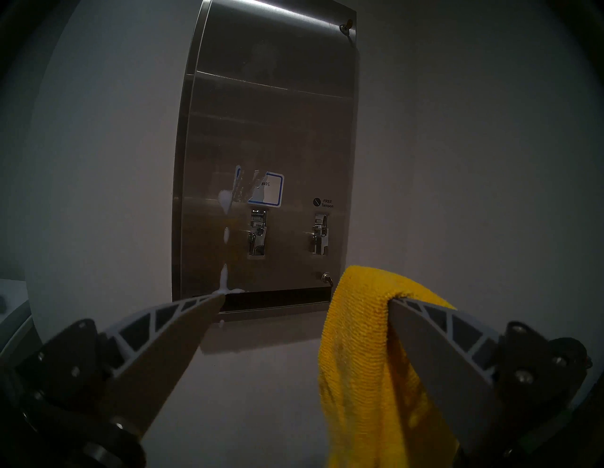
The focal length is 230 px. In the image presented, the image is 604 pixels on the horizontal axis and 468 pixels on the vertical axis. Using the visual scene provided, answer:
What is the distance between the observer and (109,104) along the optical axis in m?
0.315

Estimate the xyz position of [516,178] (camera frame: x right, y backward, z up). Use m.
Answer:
(0.458, -0.412, 0.120)

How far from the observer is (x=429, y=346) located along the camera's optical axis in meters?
0.073

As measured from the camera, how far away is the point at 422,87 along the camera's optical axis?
0.589m

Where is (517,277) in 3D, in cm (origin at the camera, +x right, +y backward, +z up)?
(45.5, -41.1, -8.9)

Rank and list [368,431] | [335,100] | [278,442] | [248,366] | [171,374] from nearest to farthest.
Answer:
[171,374] → [368,431] → [335,100] → [248,366] → [278,442]

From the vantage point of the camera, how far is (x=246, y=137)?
37.5 centimetres

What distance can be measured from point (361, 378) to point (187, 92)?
0.433 m

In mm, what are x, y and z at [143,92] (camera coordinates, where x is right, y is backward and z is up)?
(-266, -332, 241)

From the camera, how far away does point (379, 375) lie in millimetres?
99

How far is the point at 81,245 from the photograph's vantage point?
32.7 centimetres

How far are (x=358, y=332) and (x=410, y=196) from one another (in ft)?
2.019

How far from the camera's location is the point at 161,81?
339 millimetres

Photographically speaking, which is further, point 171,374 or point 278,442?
point 278,442

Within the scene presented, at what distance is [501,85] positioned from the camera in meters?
0.410

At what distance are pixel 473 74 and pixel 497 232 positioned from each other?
0.392 meters

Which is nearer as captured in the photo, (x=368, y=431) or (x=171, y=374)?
(x=171, y=374)

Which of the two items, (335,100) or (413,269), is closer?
(335,100)

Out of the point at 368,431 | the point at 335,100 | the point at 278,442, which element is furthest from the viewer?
the point at 278,442

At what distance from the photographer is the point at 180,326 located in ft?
0.252

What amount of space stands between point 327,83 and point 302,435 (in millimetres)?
857

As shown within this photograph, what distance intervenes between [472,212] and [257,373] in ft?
2.031

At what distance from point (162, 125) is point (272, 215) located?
0.243 m
